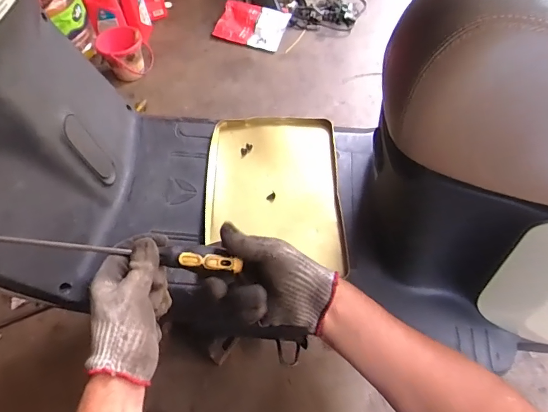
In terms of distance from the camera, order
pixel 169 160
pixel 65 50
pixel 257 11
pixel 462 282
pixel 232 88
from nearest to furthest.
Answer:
pixel 462 282 → pixel 65 50 → pixel 169 160 → pixel 232 88 → pixel 257 11

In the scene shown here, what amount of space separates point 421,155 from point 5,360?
3.394 feet

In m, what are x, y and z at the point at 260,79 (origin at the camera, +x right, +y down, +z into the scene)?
(-0.045, -0.442, 1.396)

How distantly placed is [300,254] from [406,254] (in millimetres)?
212

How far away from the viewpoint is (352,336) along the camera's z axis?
0.399 m

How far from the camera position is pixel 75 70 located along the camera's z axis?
595 millimetres

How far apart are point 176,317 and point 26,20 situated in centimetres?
66.3

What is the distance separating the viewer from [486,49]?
0.310 meters

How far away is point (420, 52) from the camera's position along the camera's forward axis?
0.359m

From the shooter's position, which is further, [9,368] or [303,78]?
[303,78]

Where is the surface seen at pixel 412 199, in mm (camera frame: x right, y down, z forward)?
(161, -8, 468)

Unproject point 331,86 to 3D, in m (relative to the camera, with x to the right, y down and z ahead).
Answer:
(0.214, -0.447, 1.488)

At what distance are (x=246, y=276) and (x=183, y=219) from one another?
0.223 m

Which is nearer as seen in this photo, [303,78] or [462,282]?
[462,282]

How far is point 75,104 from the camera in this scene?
1.825ft

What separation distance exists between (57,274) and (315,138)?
0.451m

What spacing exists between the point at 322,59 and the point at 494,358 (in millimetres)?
1280

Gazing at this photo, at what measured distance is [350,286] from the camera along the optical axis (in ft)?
1.346

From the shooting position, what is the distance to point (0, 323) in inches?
38.91

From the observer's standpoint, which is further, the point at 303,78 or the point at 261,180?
the point at 303,78

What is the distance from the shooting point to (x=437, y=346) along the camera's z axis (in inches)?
15.62

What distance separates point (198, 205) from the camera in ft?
2.085

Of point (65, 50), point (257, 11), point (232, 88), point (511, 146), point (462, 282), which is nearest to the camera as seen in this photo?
point (511, 146)
